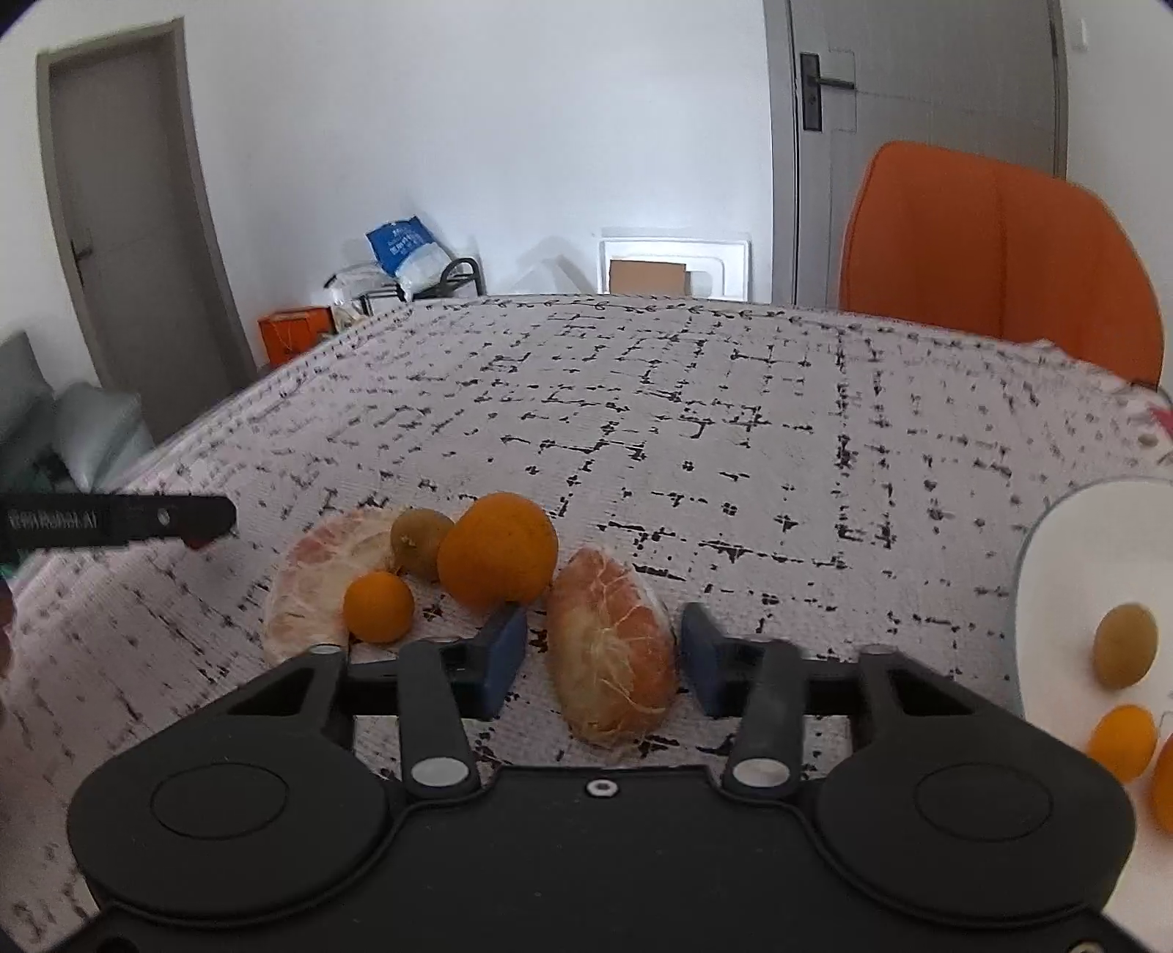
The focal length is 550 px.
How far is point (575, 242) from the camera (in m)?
1.64
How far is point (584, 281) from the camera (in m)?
1.71
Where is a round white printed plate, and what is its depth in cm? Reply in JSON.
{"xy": [1064, 554], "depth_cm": 13.0}
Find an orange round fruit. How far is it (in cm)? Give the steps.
Pixel: (498, 554)
Edges: (459, 601), (542, 509)
Span in pixels = sqrt((542 - 459)^2 + (601 - 509)^2) = 124 px
Real span ≈ 3.9 cm
Depth = focal length * real span / span in pixels = 550 * 3.9 / 124 = 17.3 cm
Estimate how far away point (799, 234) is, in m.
1.38
